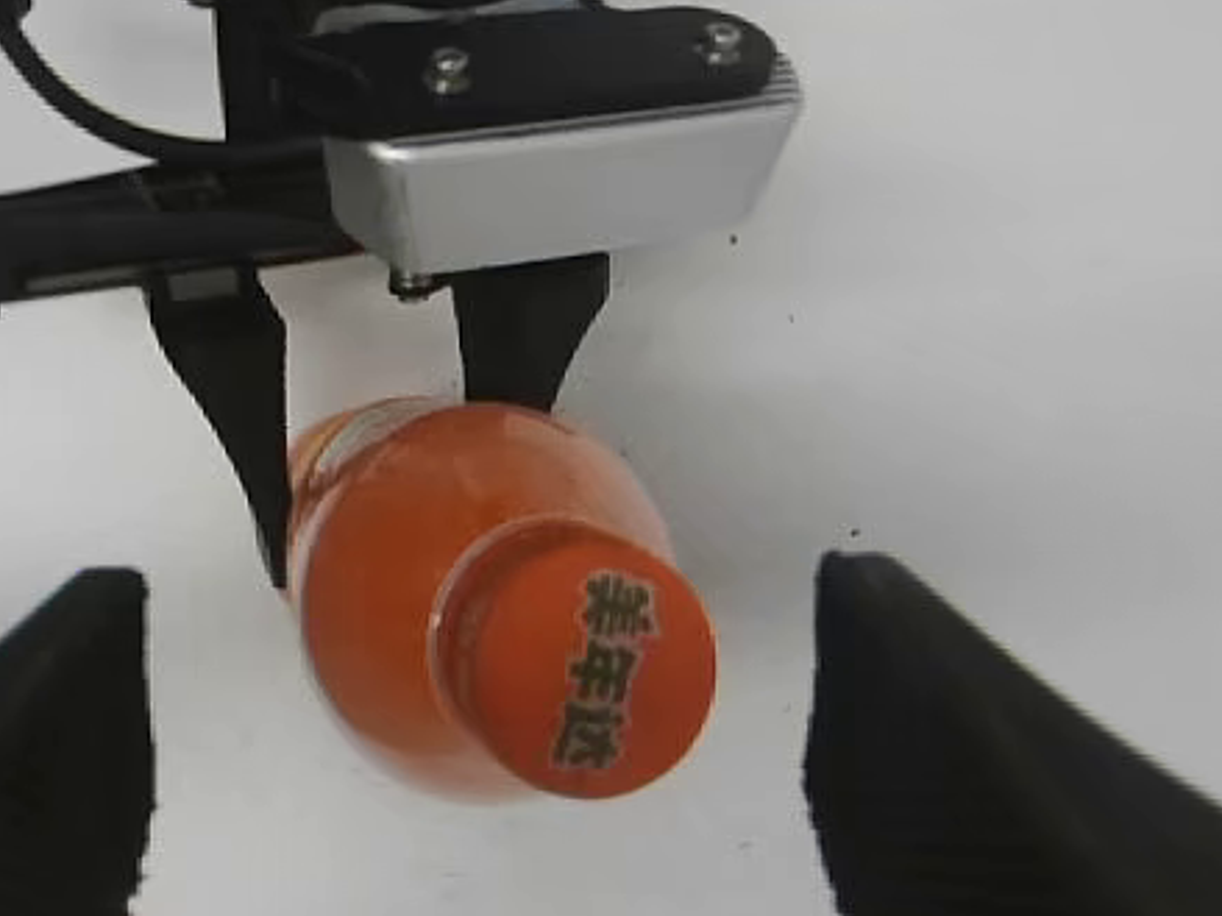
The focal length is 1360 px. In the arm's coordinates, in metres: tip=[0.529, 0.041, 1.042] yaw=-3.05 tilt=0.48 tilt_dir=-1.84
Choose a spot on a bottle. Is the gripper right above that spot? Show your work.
Bottle: pixel (508, 636)
Where the gripper would land: (422, 605)
Error right in the image ≈ 0.007 m
Error up in the image ≈ -0.002 m
Image right, in the arm's axes = (cos(yaw), sin(yaw)) = (cos(-3.05), sin(-3.05)) = (-0.996, -0.091)
Image up, in the arm's axes = (-sin(yaw), cos(yaw)) = (0.091, -0.996)
Move = error right × image right + error up × image up = 0.007 × (-0.996, -0.091) + (-0.002) × (0.091, -0.996) = (-0.007, 0.001) m
New position = tip + move = (0.529, 0.041) + (-0.007, 0.001) = (0.522, 0.042) m
Distance to move = √((-0.007)² + 0.001²) = 0.007 m
Lined up (within 0.02 m)? 0.007 < 0.02, so yes
